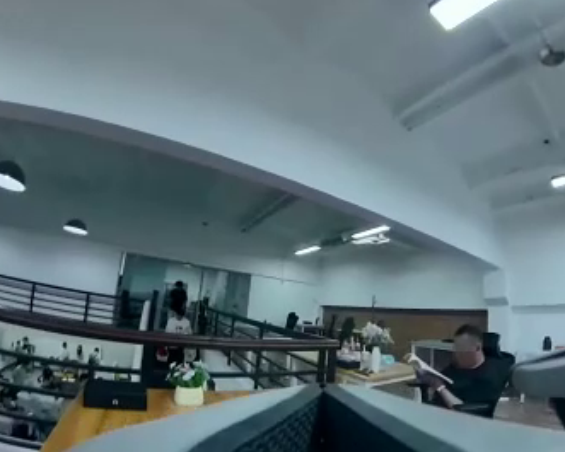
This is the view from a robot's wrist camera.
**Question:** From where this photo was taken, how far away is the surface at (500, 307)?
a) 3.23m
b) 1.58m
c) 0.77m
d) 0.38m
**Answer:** a

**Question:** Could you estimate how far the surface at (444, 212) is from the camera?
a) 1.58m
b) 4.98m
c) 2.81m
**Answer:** c

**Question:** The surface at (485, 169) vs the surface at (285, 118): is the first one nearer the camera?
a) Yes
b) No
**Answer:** b

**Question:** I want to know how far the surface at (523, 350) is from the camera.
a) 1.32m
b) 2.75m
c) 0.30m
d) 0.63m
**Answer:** b

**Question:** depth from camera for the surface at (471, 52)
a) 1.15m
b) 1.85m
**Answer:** b

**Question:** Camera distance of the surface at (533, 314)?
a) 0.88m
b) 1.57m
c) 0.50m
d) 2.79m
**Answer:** d

